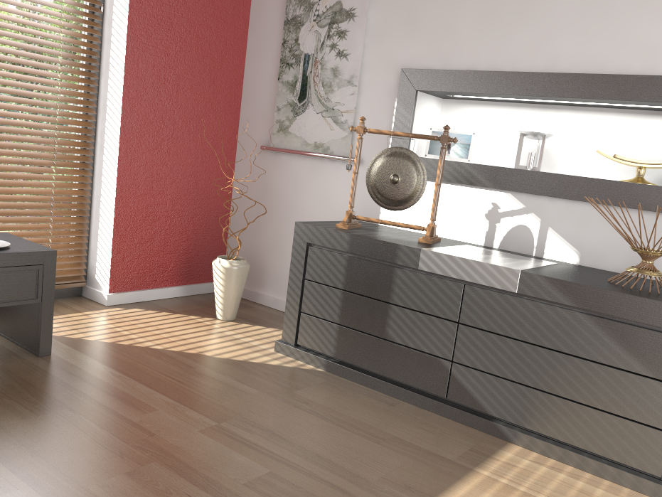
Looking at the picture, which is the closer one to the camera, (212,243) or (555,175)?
(555,175)

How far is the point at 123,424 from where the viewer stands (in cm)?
200

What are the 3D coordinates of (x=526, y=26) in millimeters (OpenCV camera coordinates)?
(839, -951, 2703)

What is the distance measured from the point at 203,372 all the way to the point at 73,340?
63 cm

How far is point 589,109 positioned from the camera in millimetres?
2795

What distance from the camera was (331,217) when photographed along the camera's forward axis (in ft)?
11.1

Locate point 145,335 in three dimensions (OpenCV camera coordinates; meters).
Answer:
(-0.85, 0.40, 2.90)

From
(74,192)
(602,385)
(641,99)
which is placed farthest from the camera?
(74,192)

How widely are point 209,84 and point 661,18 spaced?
2.27 metres

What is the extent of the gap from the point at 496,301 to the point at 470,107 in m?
1.27

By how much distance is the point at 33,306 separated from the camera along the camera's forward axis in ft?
8.13

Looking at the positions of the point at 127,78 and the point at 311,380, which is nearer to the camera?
the point at 311,380

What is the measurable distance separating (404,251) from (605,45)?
3.78ft

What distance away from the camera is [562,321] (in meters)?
2.10

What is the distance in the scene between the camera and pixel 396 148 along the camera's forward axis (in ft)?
8.95

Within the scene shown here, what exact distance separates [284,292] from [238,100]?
1.17 meters

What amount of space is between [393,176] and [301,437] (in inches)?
47.1

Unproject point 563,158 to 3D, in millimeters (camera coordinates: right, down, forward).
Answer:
(1064, -413, 2874)

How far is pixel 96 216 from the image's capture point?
10.9 feet

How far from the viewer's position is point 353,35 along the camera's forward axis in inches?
127

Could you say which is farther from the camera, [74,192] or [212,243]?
[212,243]

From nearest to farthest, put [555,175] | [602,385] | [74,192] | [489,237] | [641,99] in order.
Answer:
[602,385] < [641,99] < [555,175] < [489,237] < [74,192]

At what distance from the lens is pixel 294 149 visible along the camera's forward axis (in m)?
3.50
